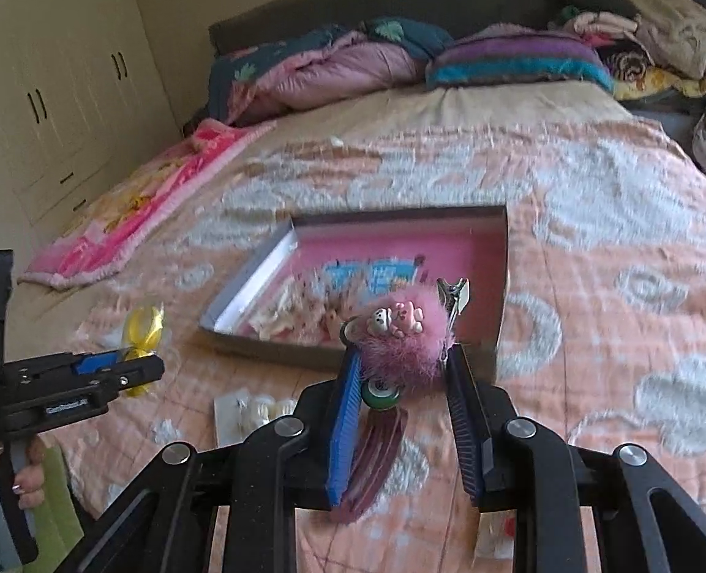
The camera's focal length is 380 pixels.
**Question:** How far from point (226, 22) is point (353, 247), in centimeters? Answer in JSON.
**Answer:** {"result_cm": 240.4}

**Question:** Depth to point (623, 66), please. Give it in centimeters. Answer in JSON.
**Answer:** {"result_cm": 101.3}

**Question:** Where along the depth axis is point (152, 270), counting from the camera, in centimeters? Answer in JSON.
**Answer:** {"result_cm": 61.8}

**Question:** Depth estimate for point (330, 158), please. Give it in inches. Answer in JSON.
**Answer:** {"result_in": 30.4}

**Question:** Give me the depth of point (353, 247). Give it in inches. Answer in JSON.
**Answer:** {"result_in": 19.1}

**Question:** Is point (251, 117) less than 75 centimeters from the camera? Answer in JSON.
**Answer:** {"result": false}

